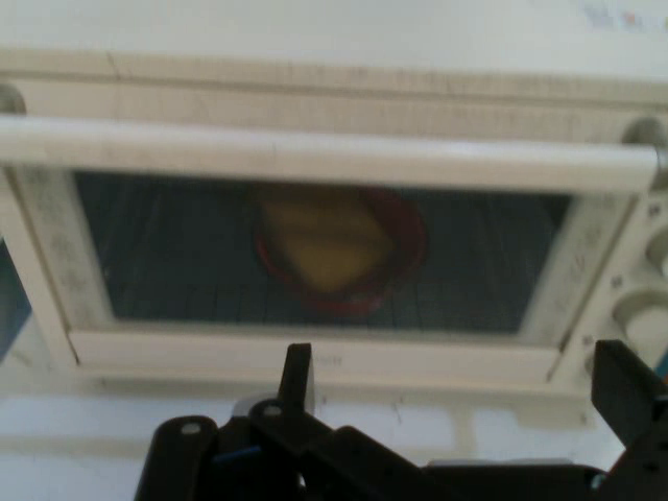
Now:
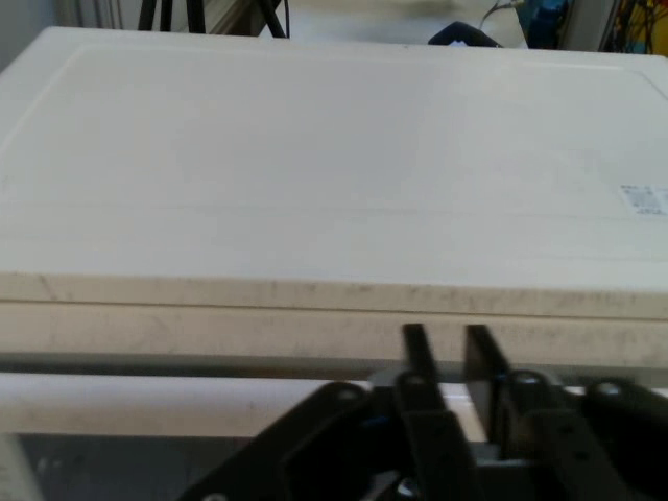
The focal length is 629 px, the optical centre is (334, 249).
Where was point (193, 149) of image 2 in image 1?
out of view
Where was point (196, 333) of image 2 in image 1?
[229, 110]
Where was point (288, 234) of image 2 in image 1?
[302, 33]
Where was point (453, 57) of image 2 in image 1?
out of view
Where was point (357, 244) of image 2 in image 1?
[358, 41]
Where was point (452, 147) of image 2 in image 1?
out of view
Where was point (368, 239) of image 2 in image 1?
[367, 38]
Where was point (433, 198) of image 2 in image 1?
[424, 13]
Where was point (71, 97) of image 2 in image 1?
out of view
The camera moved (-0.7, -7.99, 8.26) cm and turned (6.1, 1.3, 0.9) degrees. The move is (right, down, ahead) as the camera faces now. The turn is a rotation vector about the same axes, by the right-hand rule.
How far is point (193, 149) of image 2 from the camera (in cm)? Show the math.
Match in image 1: out of view, so can't triangulate
Depth by eye ~ 36.5 cm
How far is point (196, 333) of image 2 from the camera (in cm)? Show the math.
Match in image 1: (229, 110)
Lens distortion: small
With the camera's turn undone = (229, 110) rotated by (-6.1, -1.3, -0.9) degrees = (215, 180)
Disparity in y = 180 - 333 = -153 px
Pixels from centre = 180 - 249 = -69 px
Depth = (focal length * move down - pixels from centre * move ahead) / disparity = (629 * (-7.99) - (-69) * 8.26) / (-153) = (-5025.71 - (-569.94)) / (-153) = -4455.77 / (-153) = 29.1 cm
